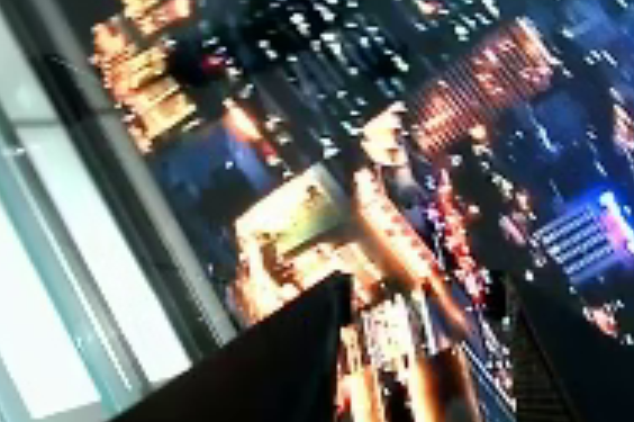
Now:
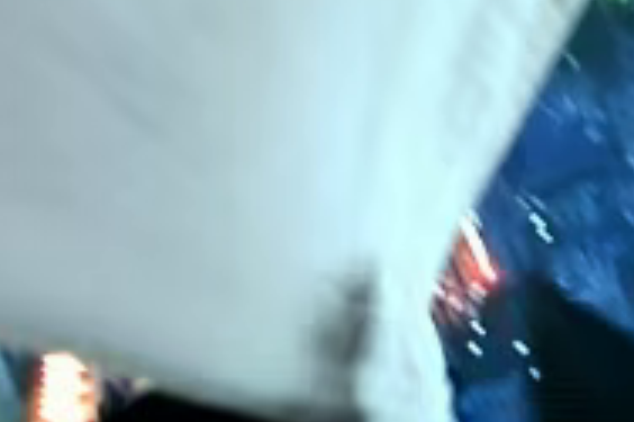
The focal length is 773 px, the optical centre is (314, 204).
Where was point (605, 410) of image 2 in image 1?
on the gripper
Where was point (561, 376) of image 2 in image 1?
on the gripper
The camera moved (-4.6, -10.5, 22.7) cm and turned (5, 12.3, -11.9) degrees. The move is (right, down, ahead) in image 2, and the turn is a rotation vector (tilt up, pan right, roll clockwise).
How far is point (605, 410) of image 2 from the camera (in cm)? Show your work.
In image 1: it moves with the camera, so can't triangulate
Estimated depth ~ 10.5 cm
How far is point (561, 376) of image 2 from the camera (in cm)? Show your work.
In image 1: it moves with the camera, so can't triangulate
Estimated depth ~ 11.6 cm
